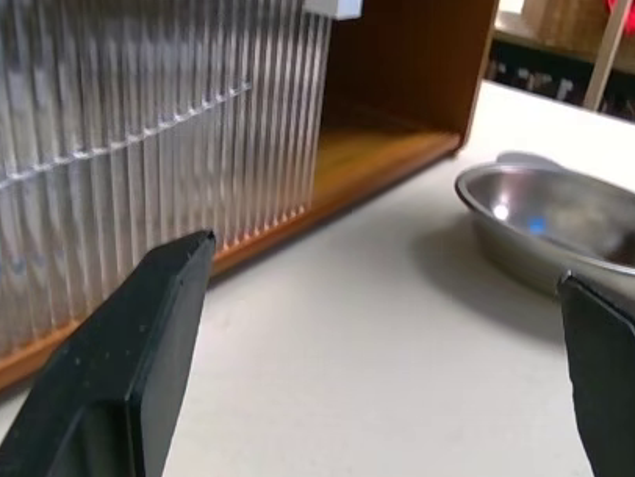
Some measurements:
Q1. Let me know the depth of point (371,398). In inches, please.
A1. 10.5 in

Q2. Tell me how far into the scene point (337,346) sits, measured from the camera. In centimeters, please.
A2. 29.4 cm

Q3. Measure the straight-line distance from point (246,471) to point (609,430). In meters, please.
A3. 0.162 m

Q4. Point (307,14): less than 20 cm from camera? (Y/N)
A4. N

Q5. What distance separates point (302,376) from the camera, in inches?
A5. 10.8 in

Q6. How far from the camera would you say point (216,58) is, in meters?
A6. 0.265 m

